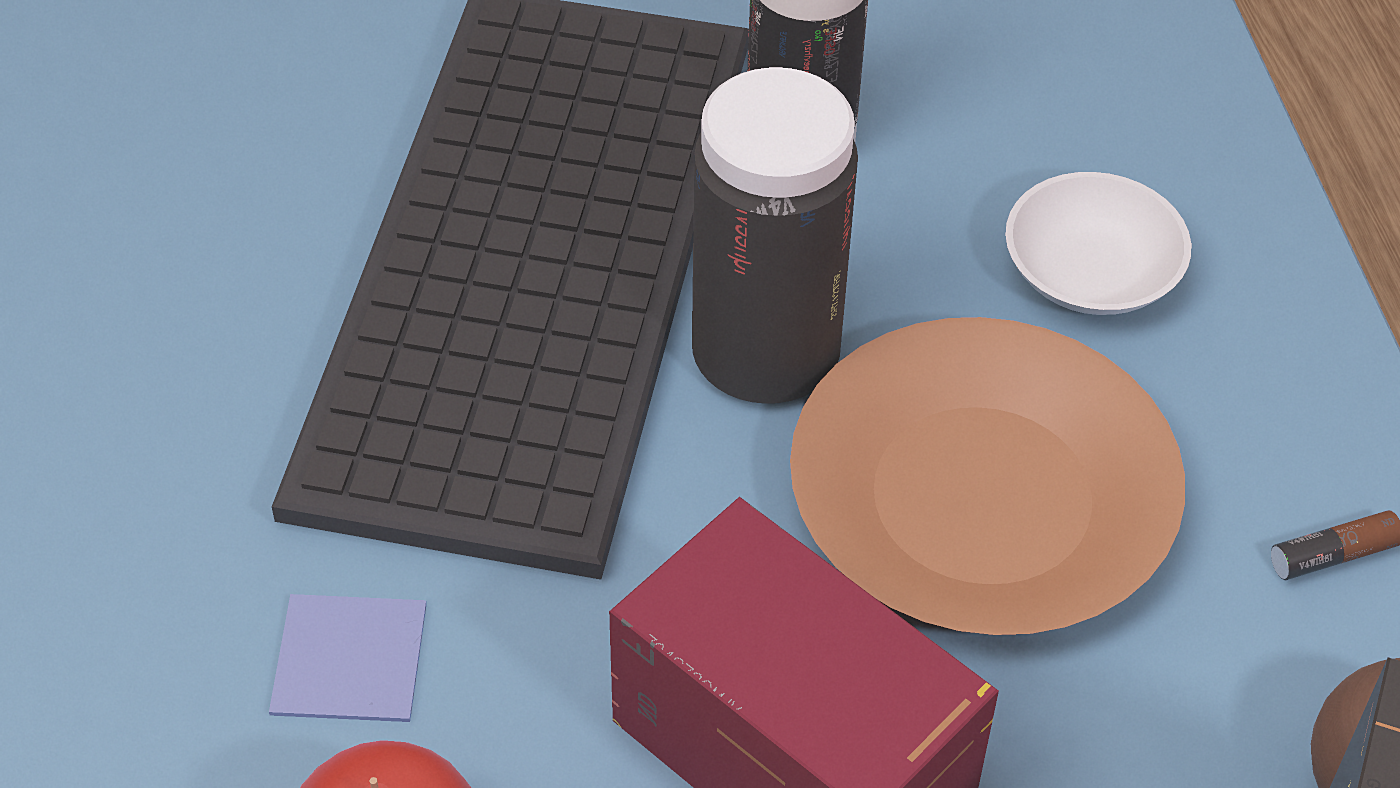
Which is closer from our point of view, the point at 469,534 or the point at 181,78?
the point at 469,534

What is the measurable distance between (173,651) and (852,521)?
0.261m

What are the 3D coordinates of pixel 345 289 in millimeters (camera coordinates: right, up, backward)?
(-149, 44, -1007)

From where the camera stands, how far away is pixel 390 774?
0.795m

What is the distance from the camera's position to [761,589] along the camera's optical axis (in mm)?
826

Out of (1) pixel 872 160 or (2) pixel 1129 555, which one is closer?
(2) pixel 1129 555

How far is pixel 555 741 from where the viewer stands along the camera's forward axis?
0.874 meters

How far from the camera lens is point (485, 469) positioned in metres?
0.928

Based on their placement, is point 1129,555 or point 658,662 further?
point 1129,555

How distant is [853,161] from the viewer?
35.11 inches

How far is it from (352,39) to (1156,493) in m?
0.429

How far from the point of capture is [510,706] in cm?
88.2

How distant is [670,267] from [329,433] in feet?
0.527

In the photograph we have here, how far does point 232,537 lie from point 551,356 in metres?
0.145

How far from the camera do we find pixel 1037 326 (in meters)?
0.972

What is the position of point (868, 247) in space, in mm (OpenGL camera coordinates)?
(72, 63, -1025)

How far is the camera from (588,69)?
1070 mm
